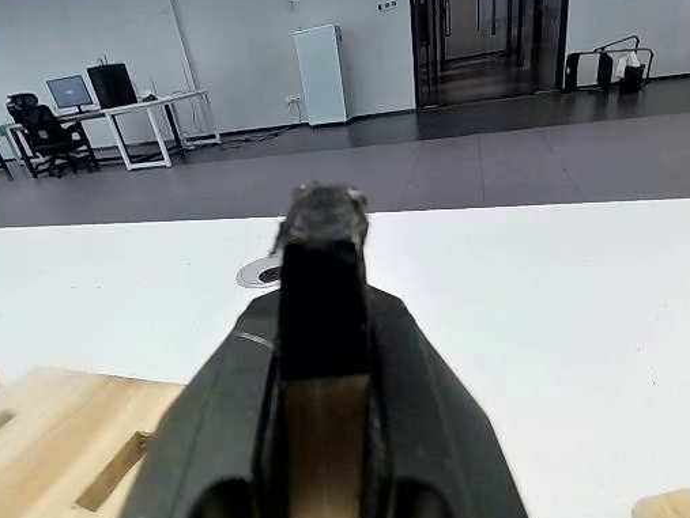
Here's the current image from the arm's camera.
Question: Pixel (29, 416) to the pale wooden bar located at (323, 435), how far? A rough figure will do.
Answer: 8 inches

Question: Pixel (102, 412) to pixel (596, 307), how far? A rough figure will do.
Answer: 10 inches

Question: Pixel (558, 219) to pixel (157, 393), how far? A rough figure will do.
Answer: 12 inches

Question: Pixel (433, 390) to pixel (644, 388), how far? A rough figure will do.
Answer: 7 inches

Question: What's the distance from my viewpoint to the pale wooden bar located at (323, 435)? A rough figure will do.
Answer: 3 inches

Question: Who's closer to the camera, pixel (157, 393) or pixel (433, 390)?
Answer: pixel (433, 390)

Question: Is pixel (596, 307) nearer to the camera than pixel (29, 416), or the other way round?
Answer: pixel (29, 416)

